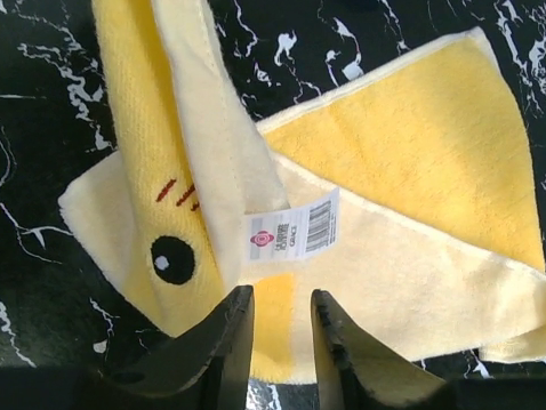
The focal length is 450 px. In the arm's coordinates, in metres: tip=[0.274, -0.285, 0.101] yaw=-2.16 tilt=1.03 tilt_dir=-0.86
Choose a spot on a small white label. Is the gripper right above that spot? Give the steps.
Small white label: pixel (295, 233)
Going straight down, the gripper lands at: (212, 299)
Error right in the image ≈ 0.020 m
Error up in the image ≈ 0.029 m
Image right, in the arm's axes = (cos(yaw), sin(yaw)) = (cos(-2.16), sin(-2.16)) = (-0.556, -0.831)
Image up, in the arm's axes = (-sin(yaw), cos(yaw)) = (0.831, -0.556)
Move = error right * image right + error up * image up = 0.020 * (-0.556, -0.831) + 0.029 * (0.831, -0.556) = (0.013, -0.033) m
Target = tip + move = (0.274, -0.285) + (0.013, -0.033) = (0.287, -0.318) m
Distance to move = sqrt(0.013^2 + (-0.033)^2) = 0.035 m
Lined up (within 0.02 m)? 0.035 >= 0.02, so no
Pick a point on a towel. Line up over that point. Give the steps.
Towel: pixel (435, 264)
Going straight down, the gripper lands at: (212, 299)
Error right in the image ≈ 0.145 m
Error up in the image ≈ 0.024 m
Image right, in the arm's axes = (cos(yaw), sin(yaw)) = (cos(-2.16), sin(-2.16)) = (-0.556, -0.831)
Image up, in the arm's axes = (-sin(yaw), cos(yaw)) = (0.831, -0.556)
Move = error right * image right + error up * image up = 0.145 * (-0.556, -0.831) + 0.024 * (0.831, -0.556) = (-0.061, -0.134) m
Target = tip + move = (0.274, -0.285) + (-0.061, -0.134) = (0.213, -0.419) m
Distance to move = sqrt((-0.061)^2 + (-0.134)^2) = 0.147 m
Lined up to begin with (within 0.02 m)? 0.147 >= 0.02, so no
